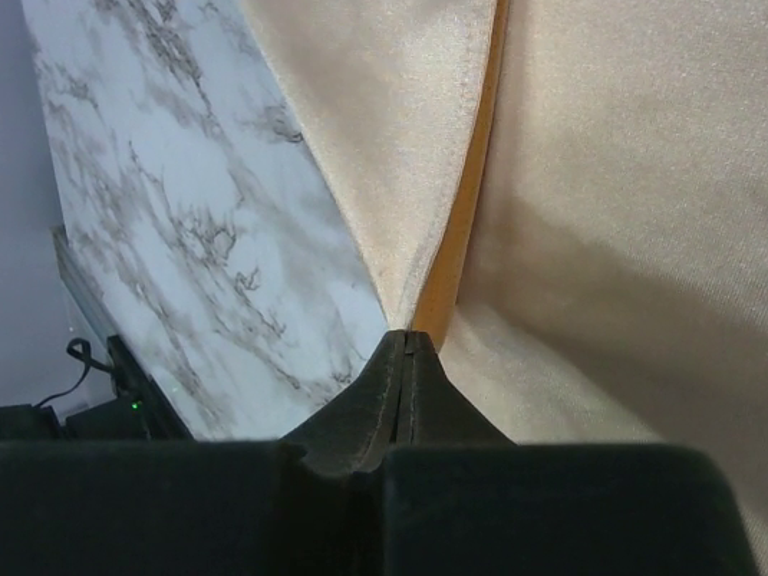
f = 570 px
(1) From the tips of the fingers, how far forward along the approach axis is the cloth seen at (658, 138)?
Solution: 1.6 centimeters
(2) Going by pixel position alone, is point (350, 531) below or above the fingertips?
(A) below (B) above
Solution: (A) below
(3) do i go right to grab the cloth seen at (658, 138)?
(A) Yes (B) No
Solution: (A) Yes
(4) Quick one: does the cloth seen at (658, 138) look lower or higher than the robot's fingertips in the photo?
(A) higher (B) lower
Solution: (A) higher
